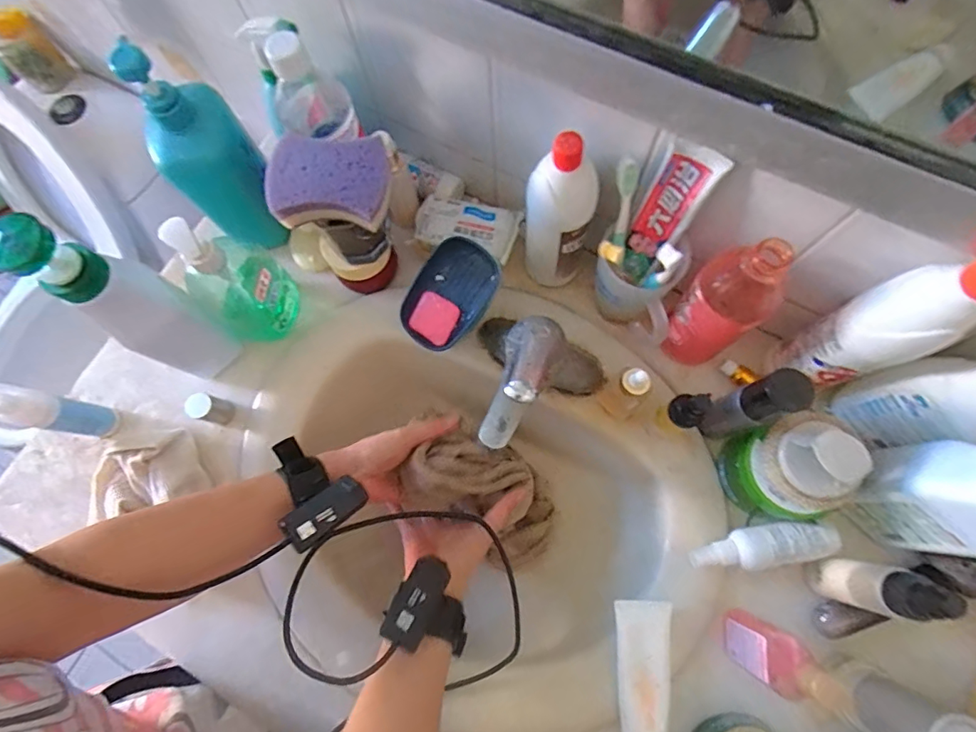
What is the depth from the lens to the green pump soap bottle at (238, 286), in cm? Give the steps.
Opposite edges: (167, 219), (292, 329)
Actual size across the line of sight ≈ 16.7 cm
Size in pixels = sqrt((292 - 167)^2 + (329 - 219)^2) = 167 px
Focal length ≈ 490 px
Depth = focal length * actual size / size in pixels = 490 * 16.7 / 167 = 49.0 cm
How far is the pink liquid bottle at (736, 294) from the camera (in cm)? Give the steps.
Opposite edges: (661, 344), (793, 251)
Actual size across the line of sight ≈ 14.3 cm
Size in pixels = sqrt((793 - 661)^2 + (344 - 251)^2) = 161 px
Depth = focal length * actual size / size in pixels = 490 * 14.3 / 161 = 43.5 cm
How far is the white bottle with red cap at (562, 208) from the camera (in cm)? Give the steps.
Opposite edges: (577, 131), (539, 285)
Actual size across the line of sight ≈ 15.2 cm
Size in pixels = sqrt((577 - 539)^2 + (285 - 131)^2) = 159 px
Depth = focal length * actual size / size in pixels = 490 * 15.2 / 159 = 46.8 cm
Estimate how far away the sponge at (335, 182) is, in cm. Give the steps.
Opposite edges: (264, 182), (391, 182)
Actual size across the line of sight ≈ 11.0 cm
Size in pixels = 391 - 264 = 127 px
Depth = focal length * actual size / size in pixels = 490 * 11.0 / 127 = 42.4 cm
